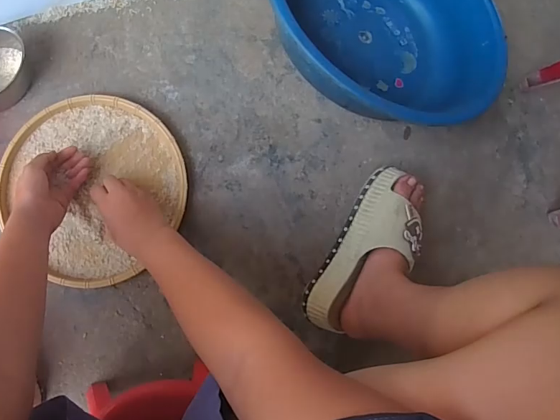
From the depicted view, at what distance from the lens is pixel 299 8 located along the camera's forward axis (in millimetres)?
676

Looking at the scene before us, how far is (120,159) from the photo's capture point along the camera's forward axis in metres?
0.590

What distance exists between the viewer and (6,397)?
25.5 cm

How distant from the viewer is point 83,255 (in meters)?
0.557

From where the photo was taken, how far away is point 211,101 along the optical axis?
641 mm

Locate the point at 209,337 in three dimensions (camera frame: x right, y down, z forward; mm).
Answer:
(-56, 102, 343)

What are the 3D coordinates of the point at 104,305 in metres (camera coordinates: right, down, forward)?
(-0.241, 0.129, 0.564)

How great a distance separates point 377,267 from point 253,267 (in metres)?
0.176

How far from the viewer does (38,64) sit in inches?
22.95

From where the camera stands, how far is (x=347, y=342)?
0.622 meters

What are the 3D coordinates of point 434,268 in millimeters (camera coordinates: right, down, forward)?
(262, 91, 712)

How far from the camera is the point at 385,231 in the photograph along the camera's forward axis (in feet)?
1.893

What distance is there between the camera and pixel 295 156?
2.174ft
